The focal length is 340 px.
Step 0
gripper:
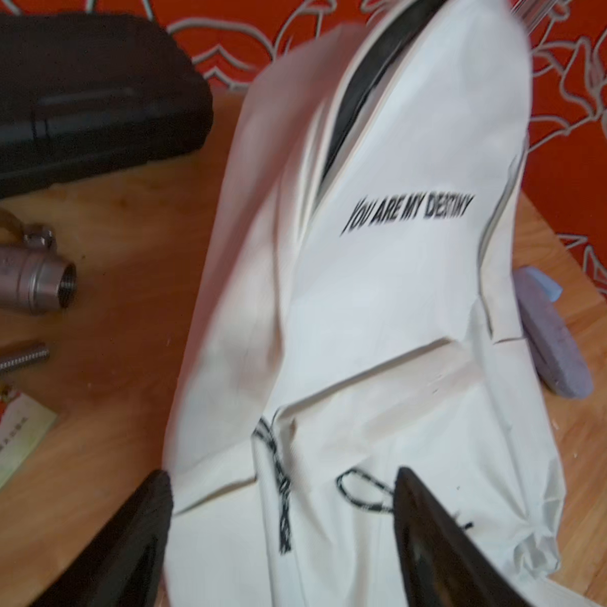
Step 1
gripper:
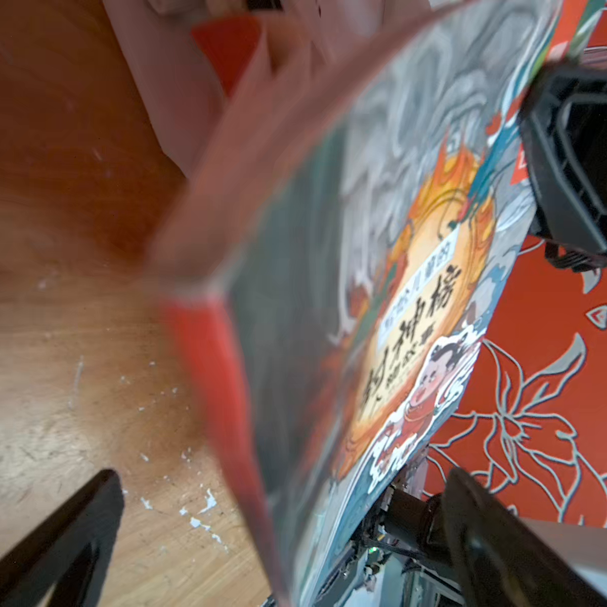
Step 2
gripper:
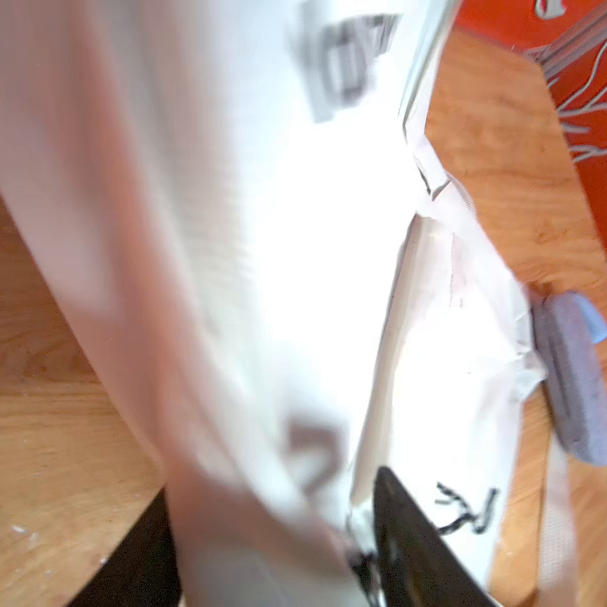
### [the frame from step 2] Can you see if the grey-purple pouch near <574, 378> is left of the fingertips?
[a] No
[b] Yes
a

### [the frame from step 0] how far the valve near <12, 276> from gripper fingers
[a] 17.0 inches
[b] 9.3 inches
b

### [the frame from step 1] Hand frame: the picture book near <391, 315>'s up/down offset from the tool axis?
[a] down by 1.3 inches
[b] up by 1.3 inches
b

